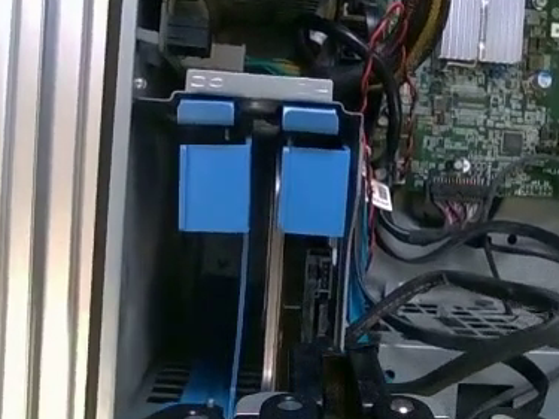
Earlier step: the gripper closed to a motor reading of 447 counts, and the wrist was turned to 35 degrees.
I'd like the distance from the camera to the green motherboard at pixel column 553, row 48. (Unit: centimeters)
32.0 cm
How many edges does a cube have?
Twelve edges
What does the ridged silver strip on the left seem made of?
Metal
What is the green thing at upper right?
It is a circuit board with electronic components on it.
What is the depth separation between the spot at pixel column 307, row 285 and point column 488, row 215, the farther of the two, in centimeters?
14.7 cm
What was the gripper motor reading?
The gripper motor reading was 447 counts.
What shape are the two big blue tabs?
The two big blue tabs are roughly rectangular.
